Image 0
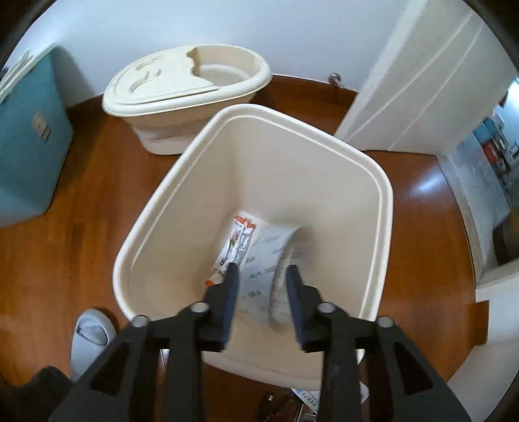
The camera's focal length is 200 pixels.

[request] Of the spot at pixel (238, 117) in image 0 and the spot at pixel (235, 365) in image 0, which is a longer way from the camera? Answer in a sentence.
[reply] The spot at pixel (238, 117) in image 0, it's more distant.
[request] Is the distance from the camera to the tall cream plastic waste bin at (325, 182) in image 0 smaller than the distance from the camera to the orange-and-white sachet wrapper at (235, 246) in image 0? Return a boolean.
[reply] true
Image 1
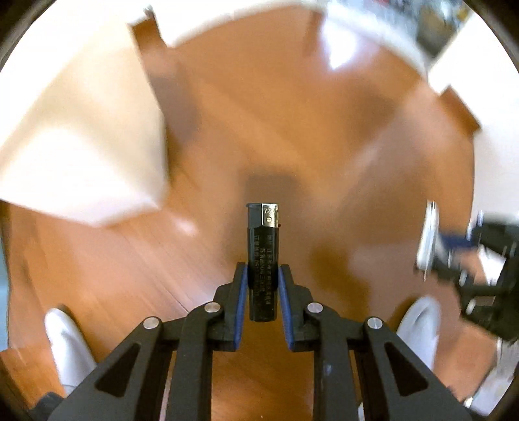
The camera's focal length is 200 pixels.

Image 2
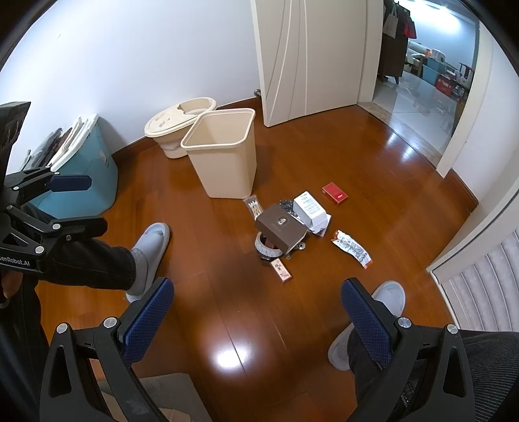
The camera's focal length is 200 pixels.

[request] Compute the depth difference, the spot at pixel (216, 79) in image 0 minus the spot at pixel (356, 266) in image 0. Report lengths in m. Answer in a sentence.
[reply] The spot at pixel (216, 79) in image 0 sits 0.278 m further back.
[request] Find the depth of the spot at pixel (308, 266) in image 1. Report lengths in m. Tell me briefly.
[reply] About 0.213 m from the camera.
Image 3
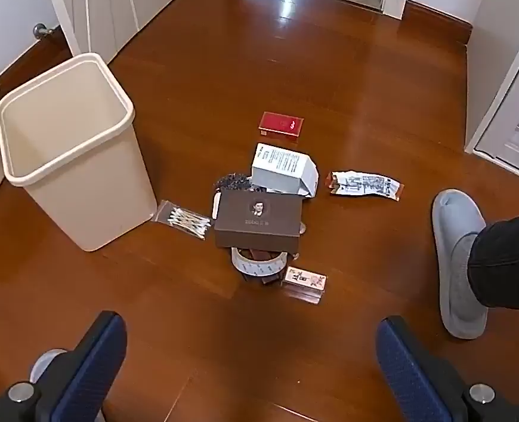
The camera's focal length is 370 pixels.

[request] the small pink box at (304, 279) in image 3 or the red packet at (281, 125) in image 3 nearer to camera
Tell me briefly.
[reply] Looks like the small pink box.
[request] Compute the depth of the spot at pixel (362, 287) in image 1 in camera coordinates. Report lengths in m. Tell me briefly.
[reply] Looks like 0.210 m.
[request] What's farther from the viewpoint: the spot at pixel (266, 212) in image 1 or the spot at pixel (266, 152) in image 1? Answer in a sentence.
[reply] That would be the spot at pixel (266, 152) in image 1.
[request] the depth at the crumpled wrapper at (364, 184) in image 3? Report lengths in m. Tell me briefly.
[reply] 0.666 m from the camera.
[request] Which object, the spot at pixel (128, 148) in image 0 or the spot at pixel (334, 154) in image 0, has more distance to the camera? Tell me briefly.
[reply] Looks like the spot at pixel (128, 148) in image 0.
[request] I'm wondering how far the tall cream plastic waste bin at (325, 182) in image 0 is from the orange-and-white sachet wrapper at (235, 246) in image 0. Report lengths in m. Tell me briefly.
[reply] Roughly 0.212 m.
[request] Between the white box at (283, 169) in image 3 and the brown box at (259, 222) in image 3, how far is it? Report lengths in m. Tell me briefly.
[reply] Around 0.096 m, point to point.
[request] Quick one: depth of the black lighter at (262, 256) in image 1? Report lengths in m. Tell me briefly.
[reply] Roughly 0.120 m from the viewpoint.
